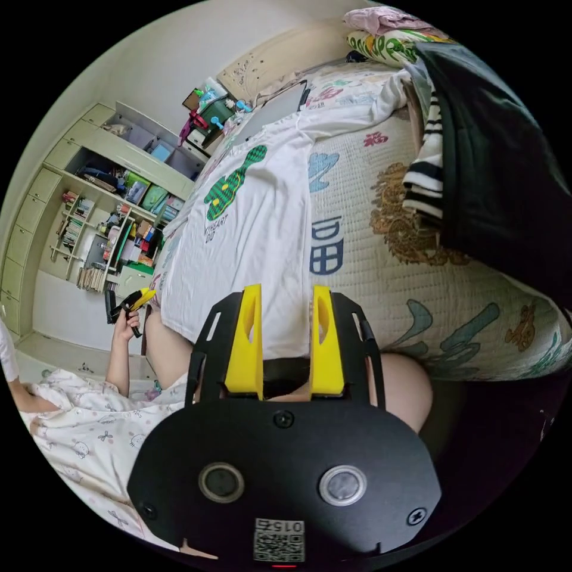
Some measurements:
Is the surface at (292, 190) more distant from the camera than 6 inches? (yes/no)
yes

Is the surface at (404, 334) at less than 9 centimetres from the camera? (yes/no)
no

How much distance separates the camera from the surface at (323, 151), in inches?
The surface at (323, 151) sits about 13.1 inches away.

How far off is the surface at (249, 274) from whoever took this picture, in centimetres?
Roughly 33.7 centimetres.

